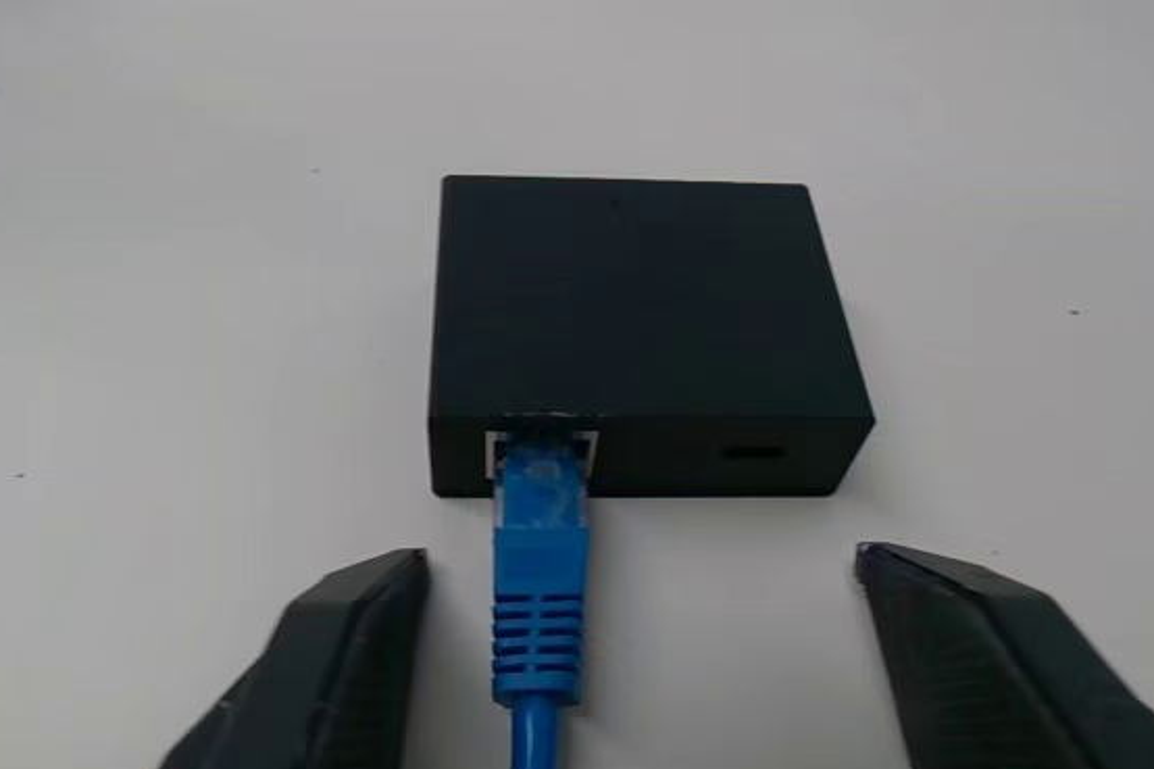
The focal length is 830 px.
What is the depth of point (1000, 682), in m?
0.069
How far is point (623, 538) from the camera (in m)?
0.115
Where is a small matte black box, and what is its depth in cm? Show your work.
Location: (663, 317)
Opposite edges: (434, 336), (848, 336)
Apparent span = 848 - 434 = 414 px
Real span ≈ 5.5 cm
Distance = focal length × real span / apparent span = 830 × 5.5 / 414 = 11.0 cm
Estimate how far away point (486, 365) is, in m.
0.104
